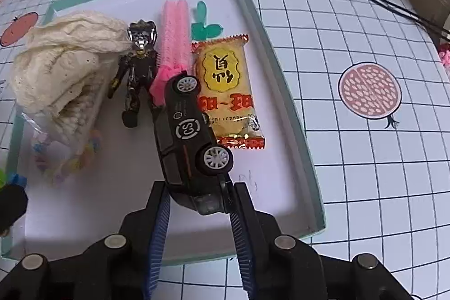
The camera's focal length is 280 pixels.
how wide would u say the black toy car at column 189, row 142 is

2.6 centimetres

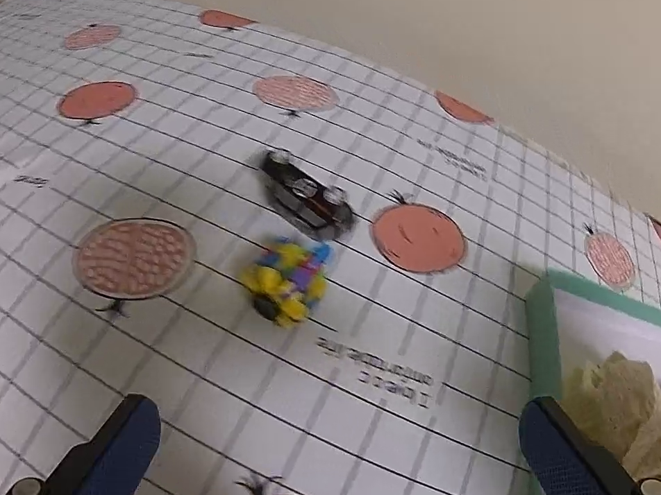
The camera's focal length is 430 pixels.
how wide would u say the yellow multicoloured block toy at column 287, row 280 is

4.2 centimetres

